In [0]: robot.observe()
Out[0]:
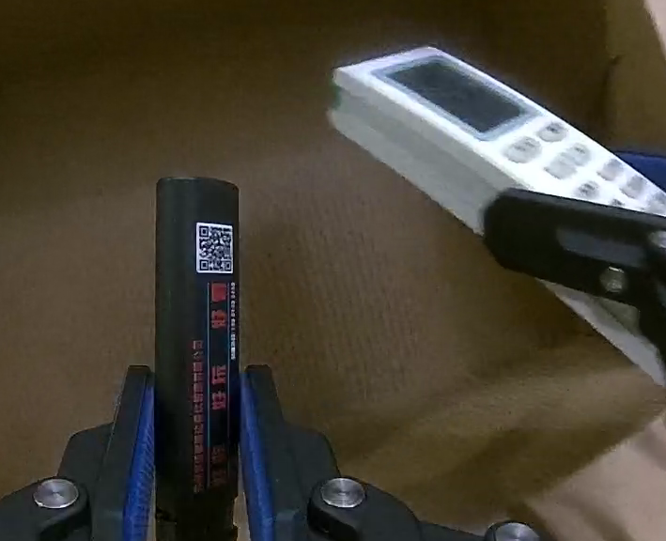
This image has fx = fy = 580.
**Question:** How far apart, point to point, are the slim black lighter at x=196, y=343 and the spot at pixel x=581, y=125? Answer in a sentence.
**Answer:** The distance separating the slim black lighter at x=196, y=343 and the spot at pixel x=581, y=125 is roughly 201 mm.

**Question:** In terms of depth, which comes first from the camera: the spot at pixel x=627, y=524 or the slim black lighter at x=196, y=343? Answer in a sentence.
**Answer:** Of the spot at pixel x=627, y=524 and the slim black lighter at x=196, y=343, nearest the camera position is the slim black lighter at x=196, y=343.

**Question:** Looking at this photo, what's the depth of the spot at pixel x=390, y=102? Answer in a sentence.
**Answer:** The picture puts the spot at pixel x=390, y=102 at a depth of 148 mm.

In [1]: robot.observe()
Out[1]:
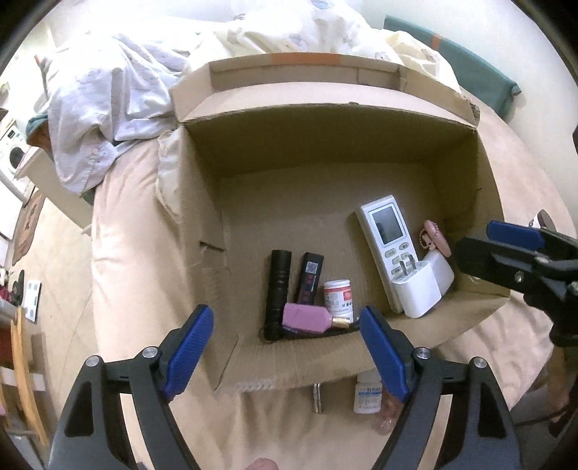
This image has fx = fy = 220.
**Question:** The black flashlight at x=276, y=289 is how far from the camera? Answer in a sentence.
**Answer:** The estimated depth of the black flashlight at x=276, y=289 from the camera is 205 mm.

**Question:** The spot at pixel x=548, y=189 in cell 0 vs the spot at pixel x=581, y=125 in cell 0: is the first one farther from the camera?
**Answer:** No.

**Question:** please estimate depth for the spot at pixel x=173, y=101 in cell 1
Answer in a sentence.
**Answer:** The scene depth at the spot at pixel x=173, y=101 in cell 1 is 118 mm.

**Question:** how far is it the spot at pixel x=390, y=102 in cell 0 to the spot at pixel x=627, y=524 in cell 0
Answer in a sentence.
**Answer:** The actual distance between the spot at pixel x=390, y=102 in cell 0 and the spot at pixel x=627, y=524 in cell 0 is close to 228 mm.

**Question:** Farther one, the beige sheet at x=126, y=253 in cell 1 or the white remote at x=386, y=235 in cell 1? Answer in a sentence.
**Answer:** Comparing how far the beige sheet at x=126, y=253 in cell 1 and the white remote at x=386, y=235 in cell 1 are from the camera, the farther is the beige sheet.

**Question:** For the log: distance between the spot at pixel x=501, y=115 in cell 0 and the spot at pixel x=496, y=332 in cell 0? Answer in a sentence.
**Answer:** Measured point to point, the spot at pixel x=501, y=115 in cell 0 and the spot at pixel x=496, y=332 in cell 0 are 137 mm apart.

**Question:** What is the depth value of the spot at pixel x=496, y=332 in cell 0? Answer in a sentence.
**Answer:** The spot at pixel x=496, y=332 in cell 0 lies at roughly 260 mm from the camera.

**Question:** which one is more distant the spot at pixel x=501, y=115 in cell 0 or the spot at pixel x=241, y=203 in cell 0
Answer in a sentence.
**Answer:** Of the spot at pixel x=501, y=115 in cell 0 and the spot at pixel x=241, y=203 in cell 0, the camera is farther from the spot at pixel x=241, y=203 in cell 0.

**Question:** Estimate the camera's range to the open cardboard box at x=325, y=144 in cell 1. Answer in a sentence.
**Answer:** The range from the camera to the open cardboard box at x=325, y=144 in cell 1 is 190 mm.

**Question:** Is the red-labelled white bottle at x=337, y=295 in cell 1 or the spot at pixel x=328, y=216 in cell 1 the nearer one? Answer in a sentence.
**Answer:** Between the red-labelled white bottle at x=337, y=295 in cell 1 and the spot at pixel x=328, y=216 in cell 1, the one more in the foreground is the red-labelled white bottle at x=337, y=295 in cell 1.

